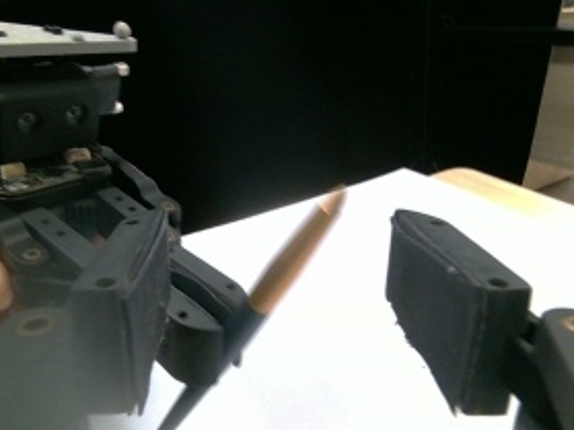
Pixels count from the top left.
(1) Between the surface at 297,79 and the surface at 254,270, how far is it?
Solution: Approximately 94.8 cm.
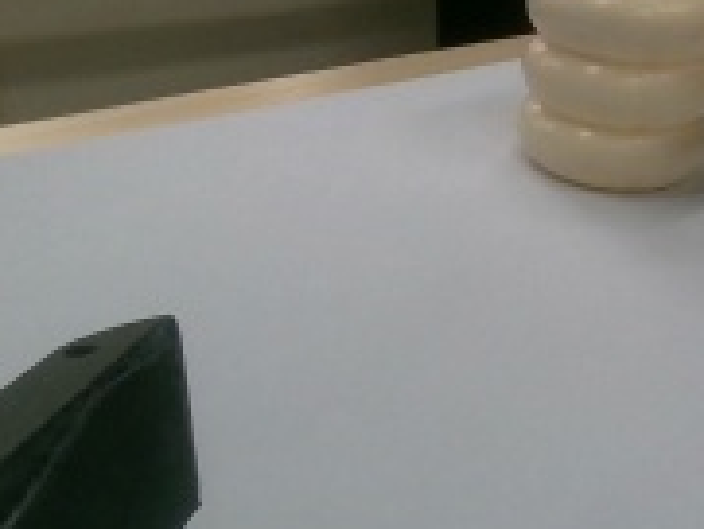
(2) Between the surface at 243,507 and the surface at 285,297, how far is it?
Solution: Approximately 10.9 cm.
